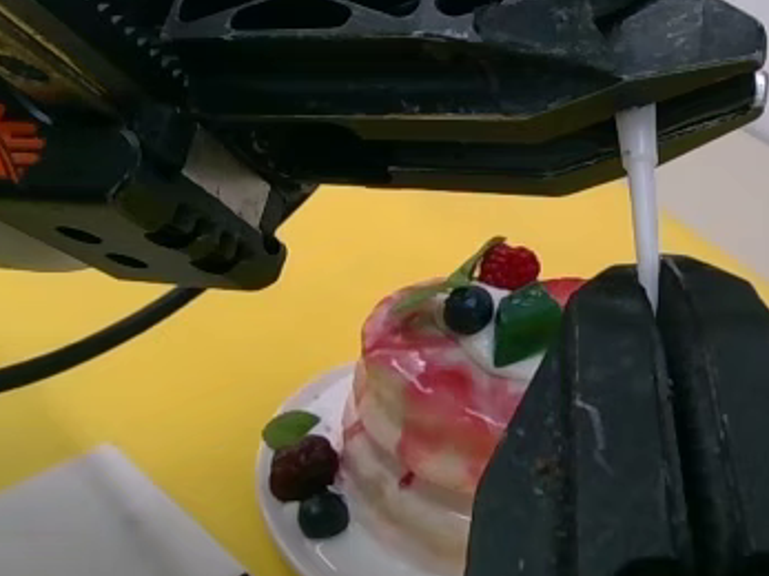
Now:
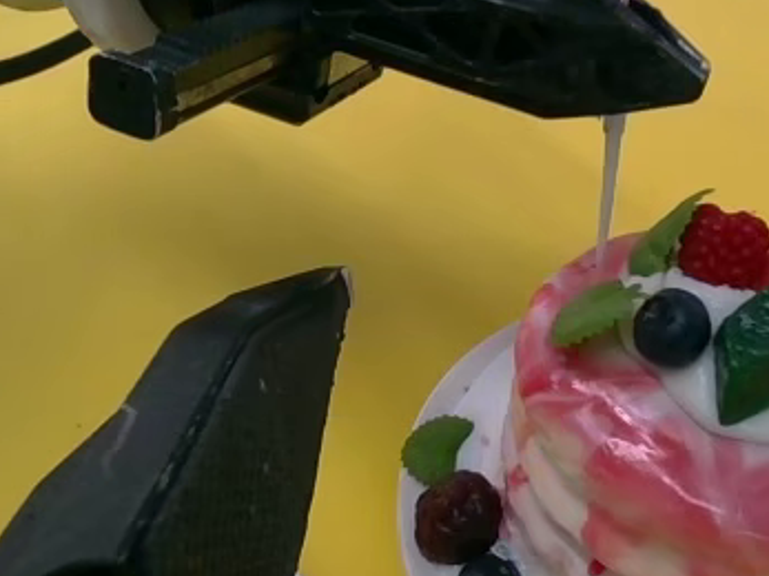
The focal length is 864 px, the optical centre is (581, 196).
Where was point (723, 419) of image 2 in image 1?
[496, 363]
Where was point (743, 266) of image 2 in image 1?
[519, 280]
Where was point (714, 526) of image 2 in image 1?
[487, 430]
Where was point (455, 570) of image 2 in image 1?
[297, 503]
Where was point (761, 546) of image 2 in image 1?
hidden
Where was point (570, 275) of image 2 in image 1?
[404, 291]
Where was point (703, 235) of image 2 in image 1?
[494, 258]
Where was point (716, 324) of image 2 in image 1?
[497, 306]
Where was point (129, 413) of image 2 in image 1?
on the gripper
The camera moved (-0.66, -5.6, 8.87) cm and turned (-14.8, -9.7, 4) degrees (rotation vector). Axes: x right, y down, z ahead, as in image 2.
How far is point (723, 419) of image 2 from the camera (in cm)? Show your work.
In image 1: (496, 363)
Lens distortion: small
Without the rotation = (496, 363) rotated by (14.8, 9.7, -4) degrees = (647, 138)
Parallax in y = 138 - 419 = -281 px
Pixels from centre = 138 - 196 = -58 px
Depth = (focal length * move down - pixels from centre * move ahead) / parallax = (864 * (-5.6) - (-58) * 8.87) / (-281) = (-4838.4 - (-514.46)) / (-281) = -4323.94 / (-281) = 15.4 cm
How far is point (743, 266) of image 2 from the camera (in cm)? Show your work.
In image 1: (519, 280)
Lens distortion: small
Without the rotation = (519, 280) rotated by (14.8, 9.7, -4) degrees = (665, 54)
Parallax in y = 54 - 266 = -212 px
Pixels from centre = 54 - 196 = -142 px
Depth = (focal length * move down - pixels from centre * move ahead) / parallax = (864 * (-5.6) - (-142) * 8.87) / (-212) = (-4838.4 - (-1259.54)) / (-212) = -3578.86 / (-212) = 16.9 cm
